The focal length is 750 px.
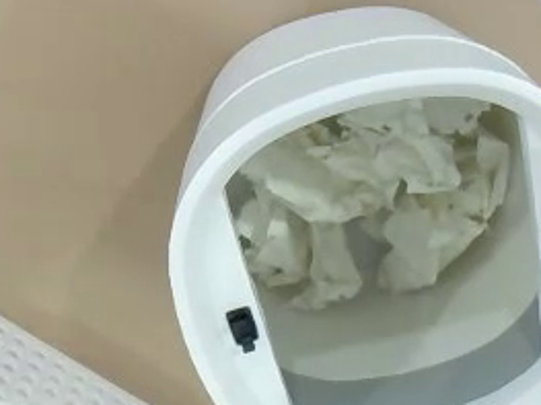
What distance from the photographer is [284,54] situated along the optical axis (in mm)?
252

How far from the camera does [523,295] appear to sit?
0.276 meters

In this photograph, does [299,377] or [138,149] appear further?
[138,149]

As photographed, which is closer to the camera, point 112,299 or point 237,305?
point 237,305

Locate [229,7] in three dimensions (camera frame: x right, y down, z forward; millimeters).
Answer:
(-18, -84, 314)

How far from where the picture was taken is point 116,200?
0.345 meters

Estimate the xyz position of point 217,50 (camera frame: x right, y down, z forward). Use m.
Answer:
(-0.023, -0.066, 0.321)

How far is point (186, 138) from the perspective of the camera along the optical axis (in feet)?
1.101

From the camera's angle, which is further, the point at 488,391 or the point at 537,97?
the point at 488,391

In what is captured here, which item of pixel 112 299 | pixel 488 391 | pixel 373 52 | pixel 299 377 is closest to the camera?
pixel 373 52

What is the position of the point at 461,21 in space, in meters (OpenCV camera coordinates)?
(0.082, -0.081, 0.316)

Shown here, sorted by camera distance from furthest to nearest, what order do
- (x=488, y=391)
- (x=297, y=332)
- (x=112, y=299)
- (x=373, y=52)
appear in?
(x=112, y=299) → (x=297, y=332) → (x=488, y=391) → (x=373, y=52)

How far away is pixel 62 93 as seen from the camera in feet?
1.067

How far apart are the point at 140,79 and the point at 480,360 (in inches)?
7.28

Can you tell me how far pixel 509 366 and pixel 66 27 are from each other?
0.749 feet

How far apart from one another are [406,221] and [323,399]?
92 millimetres

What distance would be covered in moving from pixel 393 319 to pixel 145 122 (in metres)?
0.140

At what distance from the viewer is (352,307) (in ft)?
1.100

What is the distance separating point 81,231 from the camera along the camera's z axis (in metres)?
0.350

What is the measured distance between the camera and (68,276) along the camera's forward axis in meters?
0.358

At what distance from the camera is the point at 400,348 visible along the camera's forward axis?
0.298 m

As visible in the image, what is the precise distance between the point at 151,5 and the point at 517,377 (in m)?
0.210

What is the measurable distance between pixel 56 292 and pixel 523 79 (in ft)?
0.830
